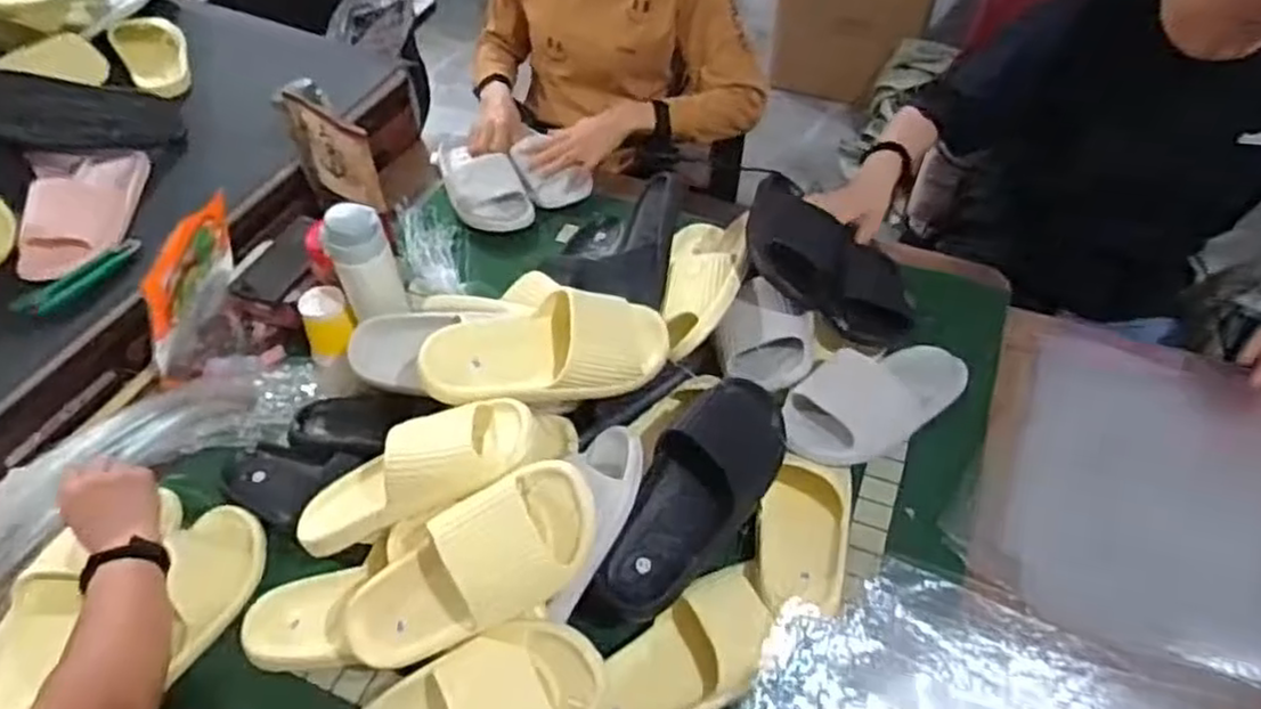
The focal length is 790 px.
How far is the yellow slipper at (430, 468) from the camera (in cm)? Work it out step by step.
Edges: (296, 526), (532, 413)
True size across the view ≈ 24.5 cm
Size in pixels = √((532 - 296)² + (526 - 413)²) = 262 px
Distance from the camera = focal length × true size / size in pixels = 790 × 24.5 / 262 = 73.9 cm
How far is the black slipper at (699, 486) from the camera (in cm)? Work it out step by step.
Edges: (761, 387), (618, 617)
True size across the view ≈ 26.4 cm
Size in pixels = √((761 - 618)² + (617 - 387)²) = 271 px
Distance from the camera = focal length × true size / size in pixels = 790 × 26.4 / 271 = 77.0 cm
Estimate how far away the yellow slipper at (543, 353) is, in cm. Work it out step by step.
Edges: (418, 353), (668, 343)
True size across the view ≈ 26.0 cm
Size in pixels = √((668 - 418)² + (353 - 343)²) = 250 px
Distance from the camera = focal length × true size / size in pixels = 790 × 26.0 / 250 = 82.2 cm
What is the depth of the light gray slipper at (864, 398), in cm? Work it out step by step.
Edges: (802, 456), (936, 346)
True size across the view ≈ 19.4 cm
Size in pixels = √((936 - 802)² + (456 - 346)²) = 173 px
Distance from the camera = focal length × true size / size in pixels = 790 × 19.4 / 173 = 88.6 cm
